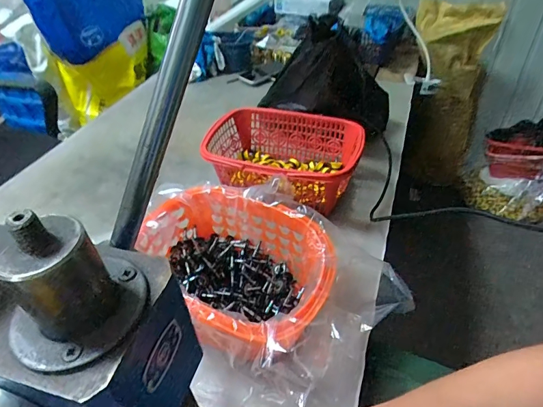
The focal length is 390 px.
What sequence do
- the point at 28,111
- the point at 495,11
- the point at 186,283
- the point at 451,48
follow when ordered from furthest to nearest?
the point at 28,111 → the point at 451,48 → the point at 495,11 → the point at 186,283

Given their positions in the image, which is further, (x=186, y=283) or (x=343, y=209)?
(x=343, y=209)

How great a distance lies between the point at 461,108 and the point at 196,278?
3.815 feet

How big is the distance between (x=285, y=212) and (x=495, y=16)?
97.8cm

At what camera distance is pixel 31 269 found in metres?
0.129

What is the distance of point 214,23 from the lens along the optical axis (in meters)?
1.371

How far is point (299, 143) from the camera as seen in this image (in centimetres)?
80.7

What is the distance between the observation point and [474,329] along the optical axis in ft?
4.150

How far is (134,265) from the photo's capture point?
0.179 metres

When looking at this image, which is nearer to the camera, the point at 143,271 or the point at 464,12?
the point at 143,271

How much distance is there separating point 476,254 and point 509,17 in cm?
69.8

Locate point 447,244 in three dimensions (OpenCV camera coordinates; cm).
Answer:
(57.2, 13.2, 125.8)

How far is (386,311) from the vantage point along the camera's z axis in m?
0.518

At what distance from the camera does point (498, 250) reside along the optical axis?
1.241 meters

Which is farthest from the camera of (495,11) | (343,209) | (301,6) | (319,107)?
(301,6)

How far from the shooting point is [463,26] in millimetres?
1112

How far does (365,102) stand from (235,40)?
0.613 meters

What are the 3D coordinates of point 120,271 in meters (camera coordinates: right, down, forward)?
(-0.068, 0.031, 0.174)

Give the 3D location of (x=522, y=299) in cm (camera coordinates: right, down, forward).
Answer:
(80.6, 30.9, 124.6)

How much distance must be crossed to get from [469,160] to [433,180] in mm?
147

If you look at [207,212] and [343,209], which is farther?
[343,209]

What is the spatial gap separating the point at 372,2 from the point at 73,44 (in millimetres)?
1020

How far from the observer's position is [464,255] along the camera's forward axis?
1.263 meters
